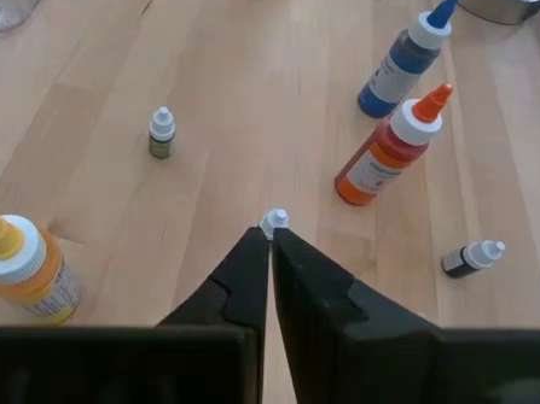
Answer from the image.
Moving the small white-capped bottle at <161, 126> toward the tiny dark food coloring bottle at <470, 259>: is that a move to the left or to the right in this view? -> right
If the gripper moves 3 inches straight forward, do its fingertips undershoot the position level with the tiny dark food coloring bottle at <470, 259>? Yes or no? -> yes
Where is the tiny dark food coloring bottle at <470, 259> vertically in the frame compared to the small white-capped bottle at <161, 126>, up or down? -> down
